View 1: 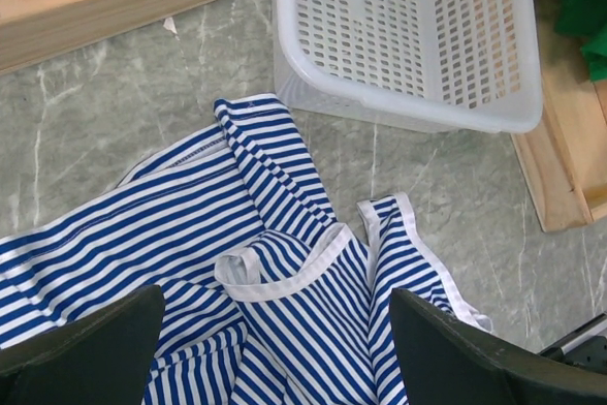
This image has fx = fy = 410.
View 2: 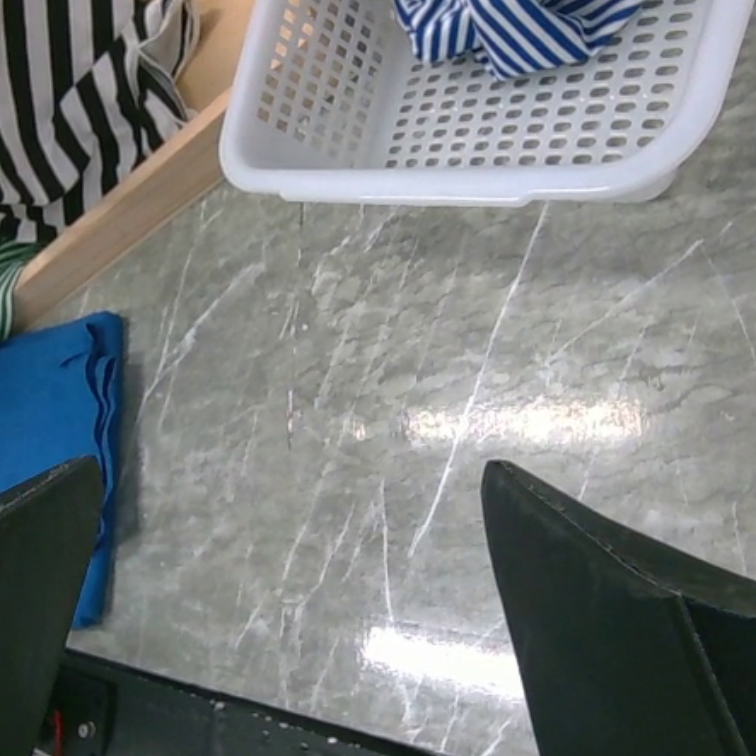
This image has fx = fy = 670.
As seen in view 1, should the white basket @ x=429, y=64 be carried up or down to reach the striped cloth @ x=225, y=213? Down.
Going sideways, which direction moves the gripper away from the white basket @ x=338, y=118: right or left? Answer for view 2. Left.
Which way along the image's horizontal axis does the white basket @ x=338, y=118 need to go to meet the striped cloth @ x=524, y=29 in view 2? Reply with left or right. Right.
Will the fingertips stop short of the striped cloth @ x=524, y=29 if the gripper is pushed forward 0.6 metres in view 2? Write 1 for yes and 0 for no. 0
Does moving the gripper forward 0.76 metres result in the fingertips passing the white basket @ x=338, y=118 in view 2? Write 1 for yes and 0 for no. 1
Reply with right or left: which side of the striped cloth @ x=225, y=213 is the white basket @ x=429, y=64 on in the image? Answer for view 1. Right.
